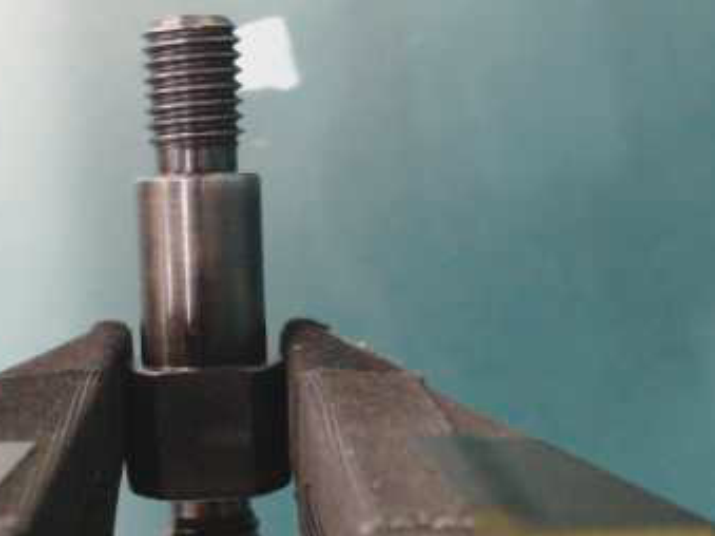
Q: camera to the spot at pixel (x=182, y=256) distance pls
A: 14.2 centimetres
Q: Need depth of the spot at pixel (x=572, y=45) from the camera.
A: 20.0 centimetres
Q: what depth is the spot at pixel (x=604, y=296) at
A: 19.3 centimetres
